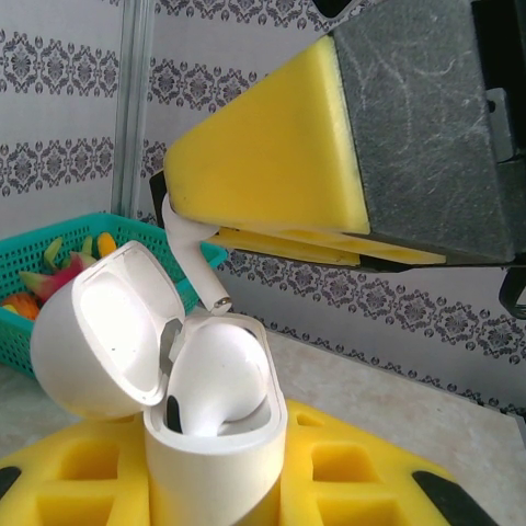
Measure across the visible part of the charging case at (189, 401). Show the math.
Actual size ≈ 4.1 cm
Edge pixels: (83, 272), (267, 496)
Size in pixels = √((267 − 83)² + (496 − 272)²) = 290 px
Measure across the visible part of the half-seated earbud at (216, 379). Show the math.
Actual size ≈ 1.4 cm
Edge pixels: (170, 373), (267, 387)
Size in pixels = √((267 − 170)² + (387 − 373)²) = 98 px
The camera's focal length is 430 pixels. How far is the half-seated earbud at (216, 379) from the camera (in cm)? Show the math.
Distance from the camera = focal length × actual size / size in pixels = 430 × 1.4 / 98 = 6.1 cm
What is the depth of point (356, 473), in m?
0.066
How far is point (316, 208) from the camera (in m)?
0.077
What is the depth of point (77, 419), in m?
0.458
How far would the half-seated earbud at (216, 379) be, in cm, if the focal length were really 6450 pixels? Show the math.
Distance from the camera = focal length × actual size / size in pixels = 6450 × 1.4 / 98 = 92.1 cm
